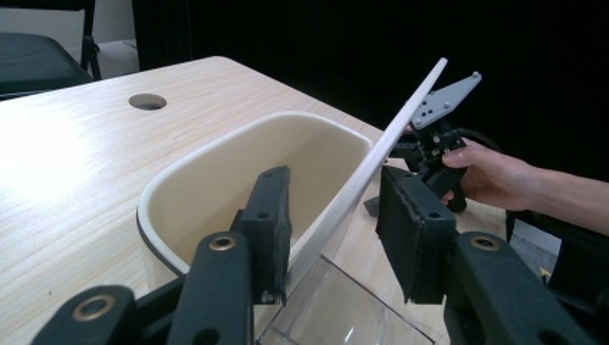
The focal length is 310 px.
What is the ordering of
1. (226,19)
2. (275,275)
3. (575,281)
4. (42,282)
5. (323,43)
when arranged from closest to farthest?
1. (275,275)
2. (42,282)
3. (575,281)
4. (323,43)
5. (226,19)

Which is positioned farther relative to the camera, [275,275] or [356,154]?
[356,154]

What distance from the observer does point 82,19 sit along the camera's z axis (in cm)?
148.5

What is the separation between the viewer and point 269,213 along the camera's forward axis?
79 mm

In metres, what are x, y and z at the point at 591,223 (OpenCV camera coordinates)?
(0.315, 0.056, 0.340)

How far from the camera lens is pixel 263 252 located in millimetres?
76

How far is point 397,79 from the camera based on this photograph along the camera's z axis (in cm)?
100.5

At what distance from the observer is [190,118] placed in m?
0.445

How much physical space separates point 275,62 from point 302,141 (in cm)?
105.4

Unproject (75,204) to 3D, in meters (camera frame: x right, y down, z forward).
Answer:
(-0.211, 0.030, 0.285)

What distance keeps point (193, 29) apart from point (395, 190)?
4.899 ft

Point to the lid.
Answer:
(402, 122)

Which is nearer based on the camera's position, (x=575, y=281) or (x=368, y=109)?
(x=575, y=281)

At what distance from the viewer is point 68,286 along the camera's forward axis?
0.749ft

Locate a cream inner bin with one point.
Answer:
(216,180)

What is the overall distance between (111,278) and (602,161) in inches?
44.80

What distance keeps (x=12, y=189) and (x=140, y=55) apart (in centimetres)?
145.7

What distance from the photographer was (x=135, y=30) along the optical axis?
143.9 cm

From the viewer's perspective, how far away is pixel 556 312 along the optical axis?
5.1 centimetres
